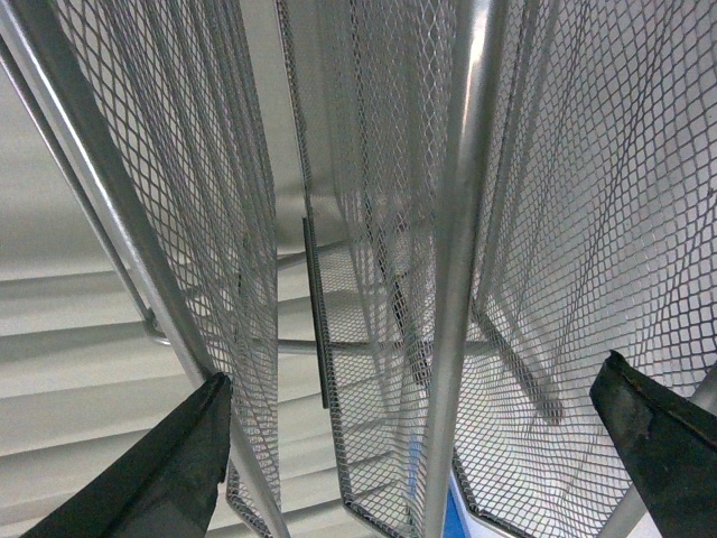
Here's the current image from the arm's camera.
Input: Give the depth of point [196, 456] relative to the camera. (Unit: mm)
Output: 82
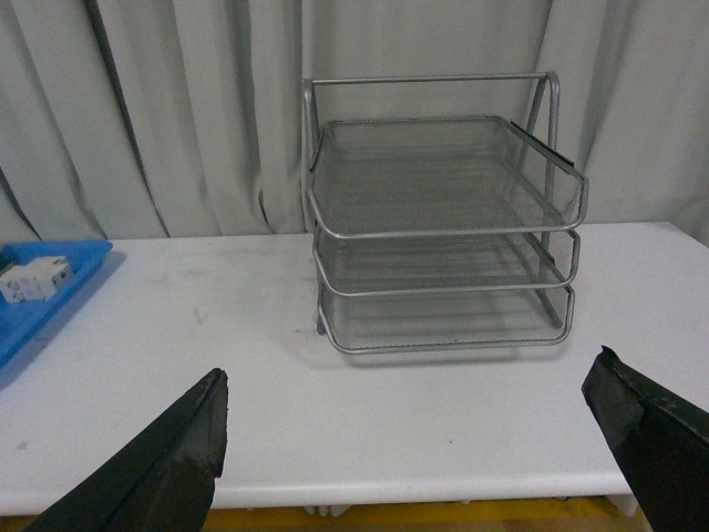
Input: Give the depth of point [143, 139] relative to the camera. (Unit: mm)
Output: 643
